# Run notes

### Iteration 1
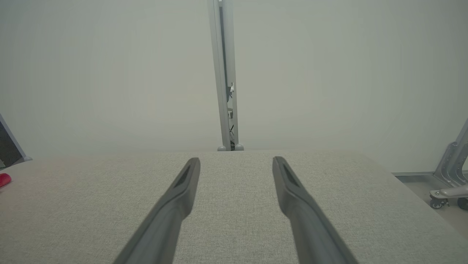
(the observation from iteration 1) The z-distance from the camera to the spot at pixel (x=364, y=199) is twelve inches.

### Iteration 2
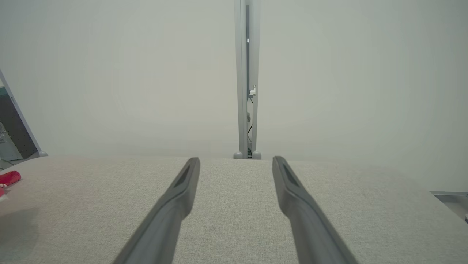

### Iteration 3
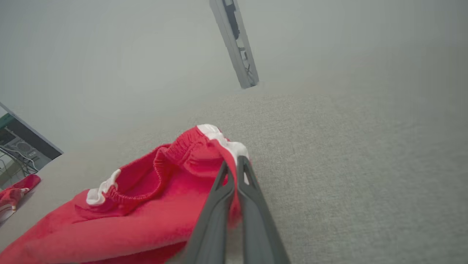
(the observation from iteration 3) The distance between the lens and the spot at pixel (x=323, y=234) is five inches.
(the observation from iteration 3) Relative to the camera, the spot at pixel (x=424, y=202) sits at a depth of five inches.
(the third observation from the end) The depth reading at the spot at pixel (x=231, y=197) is thirteen inches.
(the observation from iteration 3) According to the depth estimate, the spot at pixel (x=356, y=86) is ten inches from the camera.
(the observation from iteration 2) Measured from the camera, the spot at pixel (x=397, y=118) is twenty-four inches away.
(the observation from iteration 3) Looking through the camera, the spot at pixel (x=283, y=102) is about eleven inches away.
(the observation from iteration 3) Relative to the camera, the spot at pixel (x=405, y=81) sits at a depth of nine inches.
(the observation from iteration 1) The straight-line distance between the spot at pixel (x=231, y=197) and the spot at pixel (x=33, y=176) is twenty inches.
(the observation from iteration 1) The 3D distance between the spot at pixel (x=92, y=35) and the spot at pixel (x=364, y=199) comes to thirty-six inches.
